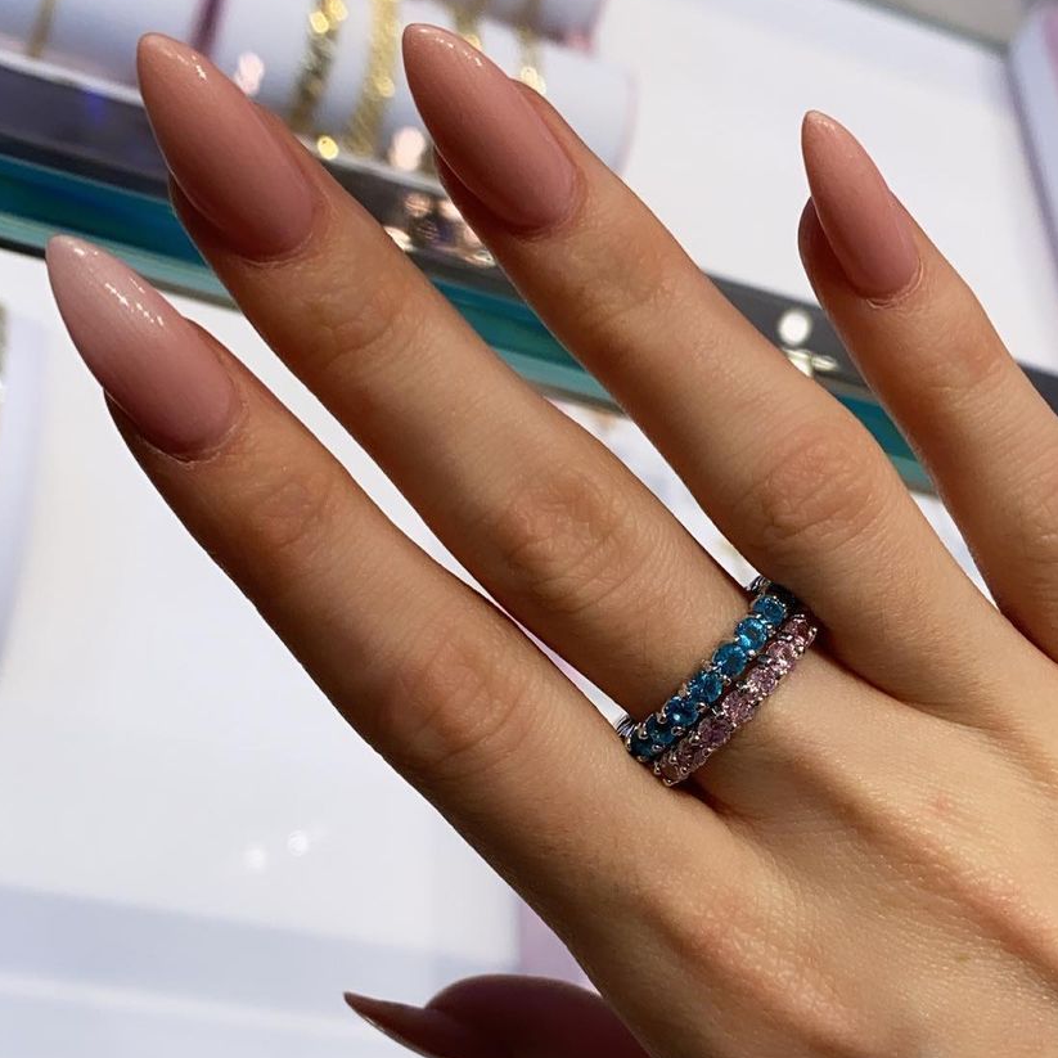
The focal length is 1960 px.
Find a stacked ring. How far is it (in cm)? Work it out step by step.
Position in the image: (723, 687)
Opposite edges: (647, 766), (800, 603)
Size in pixels = sqrt((800 - 647)^2 + (766 - 603)^2) = 224 px
Actual size ≈ 2.1 cm
Depth = focal length * actual size / size in pixels = 1960 * 2.1 / 224 = 18.4 cm
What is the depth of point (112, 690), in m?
0.25
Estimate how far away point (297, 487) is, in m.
0.17
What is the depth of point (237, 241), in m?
0.17
